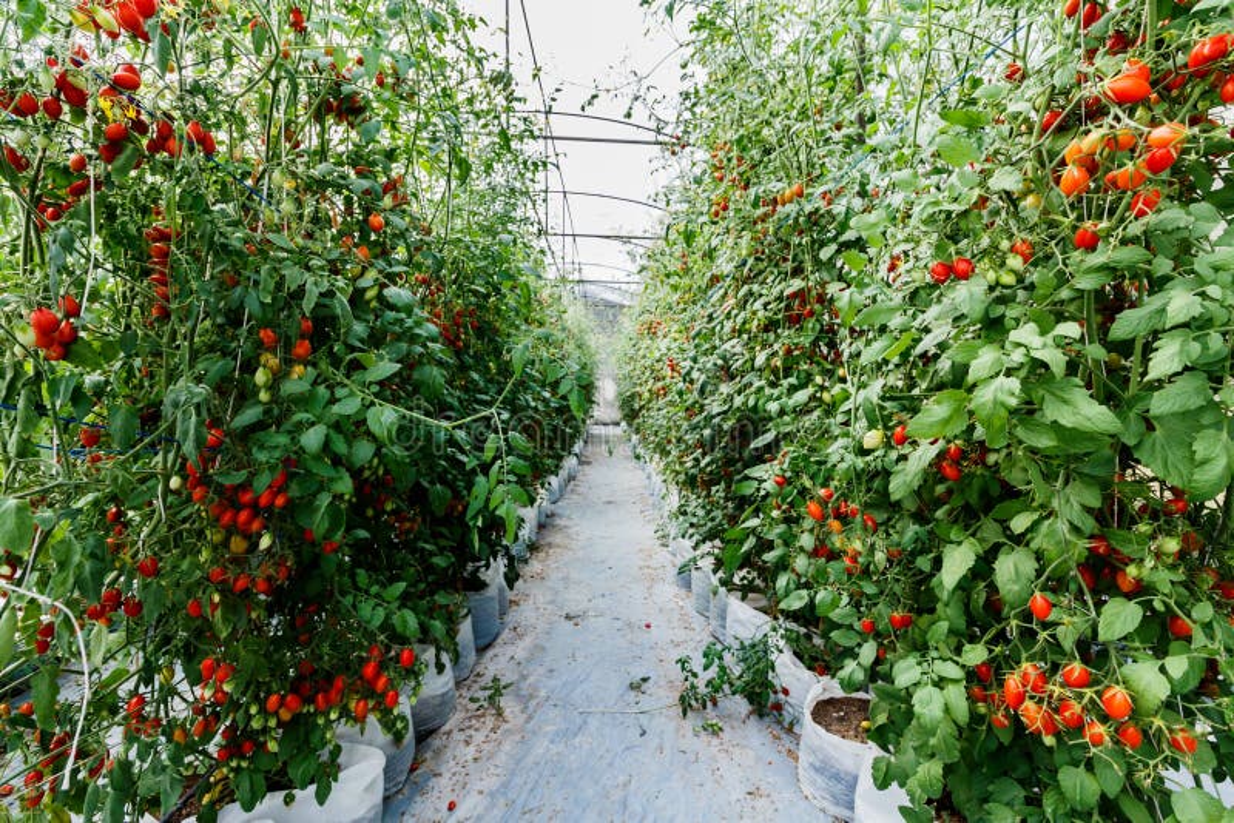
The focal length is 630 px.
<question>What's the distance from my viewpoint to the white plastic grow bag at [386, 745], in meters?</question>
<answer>1.75 m</answer>
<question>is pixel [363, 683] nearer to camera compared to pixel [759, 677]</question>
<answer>yes</answer>
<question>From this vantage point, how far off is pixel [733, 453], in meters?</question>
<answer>2.40 m</answer>
